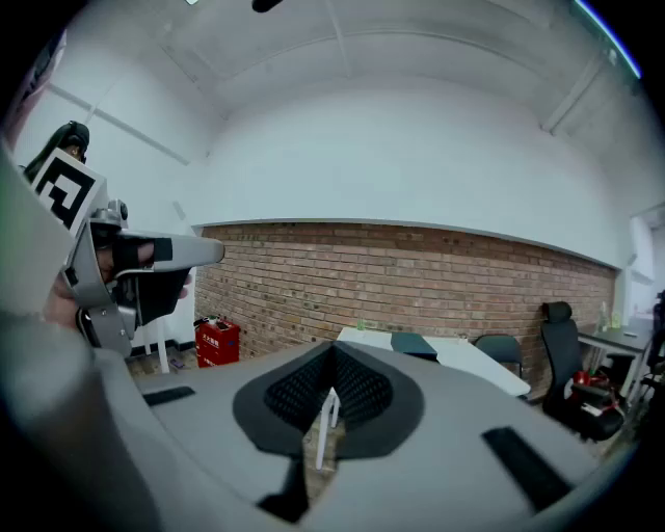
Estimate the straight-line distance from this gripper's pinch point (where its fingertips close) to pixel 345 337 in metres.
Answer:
0.779

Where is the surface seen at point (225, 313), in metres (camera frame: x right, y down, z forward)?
(-0.981, 0.447, 1.228)

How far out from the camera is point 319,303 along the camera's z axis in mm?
1029

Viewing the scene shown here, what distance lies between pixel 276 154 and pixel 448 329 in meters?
1.767

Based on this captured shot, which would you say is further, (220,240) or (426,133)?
(220,240)

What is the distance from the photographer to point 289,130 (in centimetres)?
107.3

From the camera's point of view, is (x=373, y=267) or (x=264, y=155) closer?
(x=373, y=267)

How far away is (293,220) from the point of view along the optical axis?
1.031m

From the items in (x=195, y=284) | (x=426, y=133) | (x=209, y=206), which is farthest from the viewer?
(x=195, y=284)

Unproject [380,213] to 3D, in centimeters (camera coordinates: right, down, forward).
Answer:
(26.4, -28.7, 84.8)

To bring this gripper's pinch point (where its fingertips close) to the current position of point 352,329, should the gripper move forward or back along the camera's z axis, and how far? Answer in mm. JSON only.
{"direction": "forward", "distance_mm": 817}

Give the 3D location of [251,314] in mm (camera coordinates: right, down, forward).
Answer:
(-665, 406, 1154)

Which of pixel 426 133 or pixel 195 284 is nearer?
pixel 426 133

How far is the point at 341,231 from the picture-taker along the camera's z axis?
3.414ft

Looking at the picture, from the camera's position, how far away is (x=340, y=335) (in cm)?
82.3

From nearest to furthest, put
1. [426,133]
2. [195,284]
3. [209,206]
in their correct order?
[426,133]
[209,206]
[195,284]

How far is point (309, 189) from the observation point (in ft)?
3.174

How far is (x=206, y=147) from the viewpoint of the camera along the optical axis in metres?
1.396

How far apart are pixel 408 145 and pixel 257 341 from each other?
5.974 ft

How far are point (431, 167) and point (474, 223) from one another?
0.427 metres

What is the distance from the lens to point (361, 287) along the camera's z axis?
97.5cm

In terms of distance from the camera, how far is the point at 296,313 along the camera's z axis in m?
1.062

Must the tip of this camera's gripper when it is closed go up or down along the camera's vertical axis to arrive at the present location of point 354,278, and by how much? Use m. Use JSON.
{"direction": "down", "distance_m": 0.042}

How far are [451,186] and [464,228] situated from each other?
26.5cm

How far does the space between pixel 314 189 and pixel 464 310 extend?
123.7 centimetres

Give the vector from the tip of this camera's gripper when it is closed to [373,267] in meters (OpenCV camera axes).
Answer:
(0.254, -0.031, 0.862)

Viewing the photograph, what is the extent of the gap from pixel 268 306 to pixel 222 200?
1.027 meters
